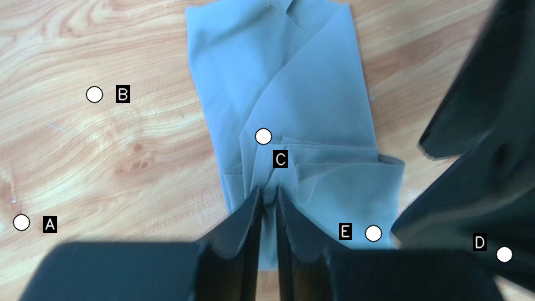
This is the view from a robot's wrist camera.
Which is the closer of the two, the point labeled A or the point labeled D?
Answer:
The point labeled D
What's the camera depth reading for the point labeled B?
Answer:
0.173 meters
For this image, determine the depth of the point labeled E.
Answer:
0.158 meters
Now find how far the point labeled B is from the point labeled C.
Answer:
0.113 meters
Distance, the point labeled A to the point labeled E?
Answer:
0.220 meters
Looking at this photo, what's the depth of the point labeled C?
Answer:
0.158 meters
